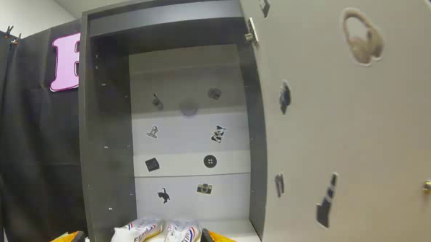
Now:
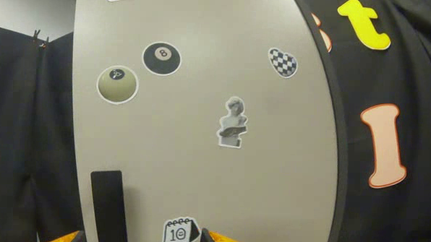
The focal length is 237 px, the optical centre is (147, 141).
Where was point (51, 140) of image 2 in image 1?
[18, 136]
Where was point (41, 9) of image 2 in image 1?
[16, 4]
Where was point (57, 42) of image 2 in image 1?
[29, 39]
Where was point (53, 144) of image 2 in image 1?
[20, 140]
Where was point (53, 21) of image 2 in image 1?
[27, 18]
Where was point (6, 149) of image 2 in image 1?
out of view
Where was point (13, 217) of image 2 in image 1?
out of view
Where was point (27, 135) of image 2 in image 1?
out of view
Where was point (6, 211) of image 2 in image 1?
out of view
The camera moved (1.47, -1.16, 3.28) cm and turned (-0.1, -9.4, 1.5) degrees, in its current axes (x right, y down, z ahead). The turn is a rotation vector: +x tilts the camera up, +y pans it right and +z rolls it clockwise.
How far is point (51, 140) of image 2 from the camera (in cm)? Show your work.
In image 1: (18, 136)
Lens distortion: too large to triangulate
Depth ≈ 97.9 cm
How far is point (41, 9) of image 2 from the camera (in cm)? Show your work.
In image 1: (16, 4)
Lens distortion: too large to triangulate
Depth ≈ 144.5 cm
